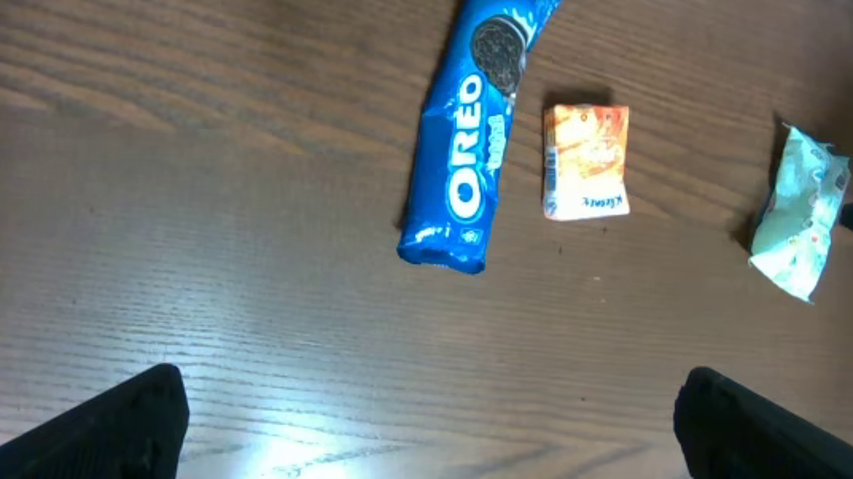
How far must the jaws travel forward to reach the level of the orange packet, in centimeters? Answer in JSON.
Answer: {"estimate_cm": 25.0}
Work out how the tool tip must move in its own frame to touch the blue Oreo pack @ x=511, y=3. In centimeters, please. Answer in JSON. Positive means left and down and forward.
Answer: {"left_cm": -4.9, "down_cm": -4.9, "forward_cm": 26.1}
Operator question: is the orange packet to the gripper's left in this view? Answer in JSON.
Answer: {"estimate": false}
